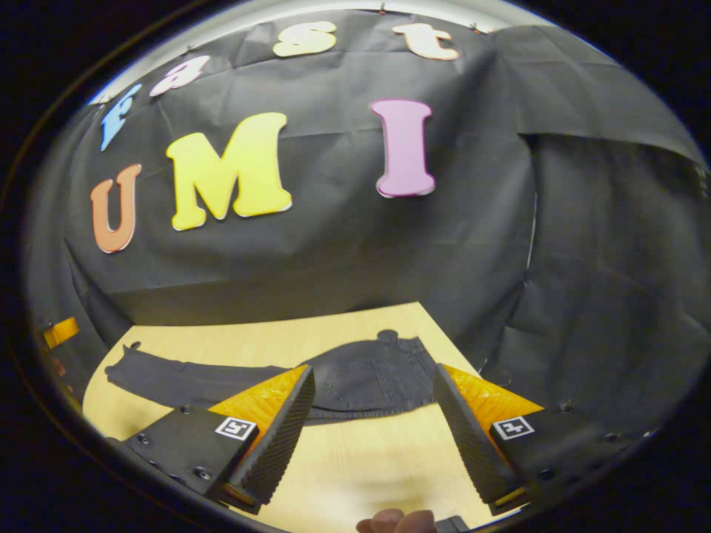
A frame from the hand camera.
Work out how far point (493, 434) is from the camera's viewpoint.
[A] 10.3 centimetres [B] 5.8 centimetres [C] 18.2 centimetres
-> [B] 5.8 centimetres
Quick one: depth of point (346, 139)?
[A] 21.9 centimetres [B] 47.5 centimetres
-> [B] 47.5 centimetres
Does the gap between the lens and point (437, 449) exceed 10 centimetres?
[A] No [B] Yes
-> [B] Yes
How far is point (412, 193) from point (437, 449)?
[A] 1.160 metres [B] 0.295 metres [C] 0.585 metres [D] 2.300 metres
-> [C] 0.585 metres
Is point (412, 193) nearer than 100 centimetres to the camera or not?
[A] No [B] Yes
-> [B] Yes
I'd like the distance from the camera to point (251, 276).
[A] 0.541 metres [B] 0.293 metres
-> [A] 0.541 metres
